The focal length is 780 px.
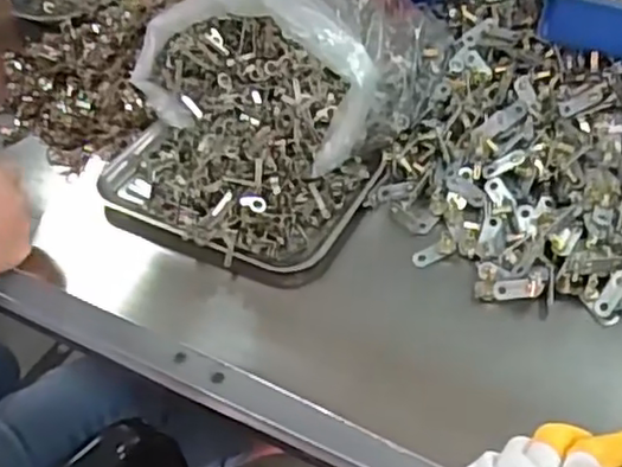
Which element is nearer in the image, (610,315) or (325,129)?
(610,315)

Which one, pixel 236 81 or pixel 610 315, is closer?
pixel 610 315

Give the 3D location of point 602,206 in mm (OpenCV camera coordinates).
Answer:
(200, -18, 531)

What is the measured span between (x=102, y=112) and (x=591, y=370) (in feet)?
1.490

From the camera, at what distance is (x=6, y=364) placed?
39.12 inches

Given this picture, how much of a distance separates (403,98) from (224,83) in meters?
0.166

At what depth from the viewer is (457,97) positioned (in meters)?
0.627

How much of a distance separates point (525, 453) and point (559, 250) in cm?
16.9

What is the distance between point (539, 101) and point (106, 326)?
36.6 cm

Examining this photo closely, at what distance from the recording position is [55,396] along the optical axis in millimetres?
726

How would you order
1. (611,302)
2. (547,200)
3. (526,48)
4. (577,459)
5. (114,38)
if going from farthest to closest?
(114,38) → (526,48) → (547,200) → (611,302) → (577,459)

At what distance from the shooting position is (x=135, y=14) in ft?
2.482

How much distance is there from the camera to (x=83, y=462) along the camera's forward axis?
0.505 metres

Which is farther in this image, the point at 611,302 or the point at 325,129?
the point at 325,129

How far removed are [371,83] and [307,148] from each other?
0.070 metres

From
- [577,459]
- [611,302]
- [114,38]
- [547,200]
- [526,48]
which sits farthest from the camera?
[114,38]

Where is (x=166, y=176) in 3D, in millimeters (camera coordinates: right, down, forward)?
(-114, -45, 624)

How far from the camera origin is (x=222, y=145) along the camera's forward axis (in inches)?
24.52

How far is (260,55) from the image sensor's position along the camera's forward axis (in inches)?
27.37

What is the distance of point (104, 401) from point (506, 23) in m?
0.494

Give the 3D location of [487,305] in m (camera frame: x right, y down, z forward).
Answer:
(0.119, 0.048, 0.521)

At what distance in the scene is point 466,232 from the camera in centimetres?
55.4

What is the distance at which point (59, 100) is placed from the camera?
703 mm
